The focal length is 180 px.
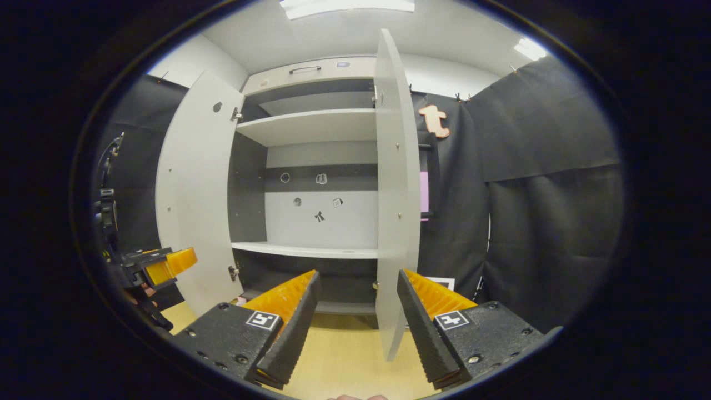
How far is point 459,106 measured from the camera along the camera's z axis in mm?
958

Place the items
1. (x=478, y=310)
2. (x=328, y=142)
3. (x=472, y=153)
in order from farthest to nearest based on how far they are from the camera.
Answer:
1. (x=472, y=153)
2. (x=328, y=142)
3. (x=478, y=310)

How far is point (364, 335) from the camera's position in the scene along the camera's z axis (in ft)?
1.507

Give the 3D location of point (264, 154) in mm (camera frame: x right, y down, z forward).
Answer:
(-410, -254, 690)

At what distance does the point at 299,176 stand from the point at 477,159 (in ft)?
3.489

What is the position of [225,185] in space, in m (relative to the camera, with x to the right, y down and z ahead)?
(-0.410, -0.065, 0.442)

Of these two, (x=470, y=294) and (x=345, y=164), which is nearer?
(x=345, y=164)

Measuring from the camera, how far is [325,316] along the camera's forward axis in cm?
58.5

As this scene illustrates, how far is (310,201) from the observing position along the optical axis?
73.0 cm

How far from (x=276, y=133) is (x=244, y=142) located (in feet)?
0.440

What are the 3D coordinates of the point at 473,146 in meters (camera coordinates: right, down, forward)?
(0.771, -0.434, 0.932)

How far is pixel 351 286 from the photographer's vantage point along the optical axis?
65.6 centimetres

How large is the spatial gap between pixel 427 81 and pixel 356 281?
5.223ft

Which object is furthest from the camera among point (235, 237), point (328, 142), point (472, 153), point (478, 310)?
point (472, 153)

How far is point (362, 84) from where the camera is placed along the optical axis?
1.513ft

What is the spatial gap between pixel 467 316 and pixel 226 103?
28.28 inches

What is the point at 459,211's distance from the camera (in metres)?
0.937

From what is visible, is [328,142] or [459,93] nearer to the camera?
[328,142]

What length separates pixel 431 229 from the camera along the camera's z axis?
948 millimetres

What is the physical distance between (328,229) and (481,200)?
36.83 inches

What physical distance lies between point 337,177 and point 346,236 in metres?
0.282

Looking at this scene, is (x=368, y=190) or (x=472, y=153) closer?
(x=368, y=190)

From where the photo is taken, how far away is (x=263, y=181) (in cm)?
69.9
